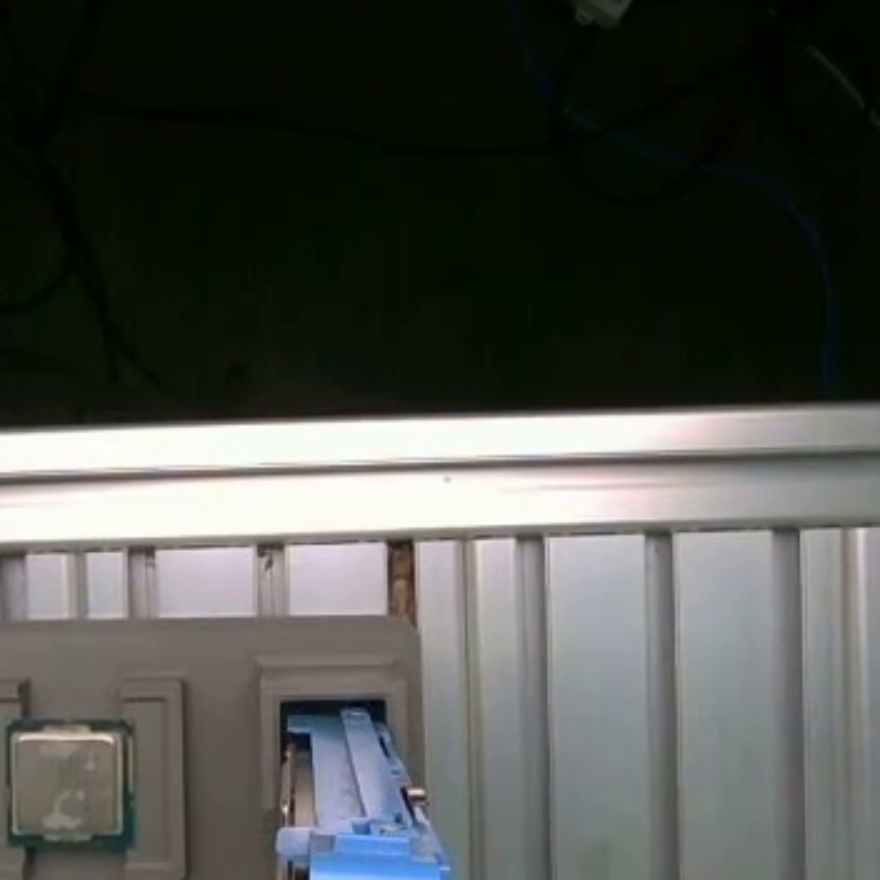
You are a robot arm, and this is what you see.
<question>What's the distance to the grey fixture tray from the camera position, in meters? Leave out the unit.</question>
<answer>0.296</answer>
<question>Not the pixel distance, the real one: how far is the disk at (346, 808) from the processor chip at (68, 781), in meters? Leave out the unit.</question>
<answer>0.131</answer>
<question>Is the width of the processor chip above 0.06 m? Write 1 for yes and 0 for no.</question>
<answer>0</answer>
<question>I'd like to know the distance between the counter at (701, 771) and the grey fixture tray at (201, 673). (in meters) Leave out the unit.</question>
<answer>0.159</answer>
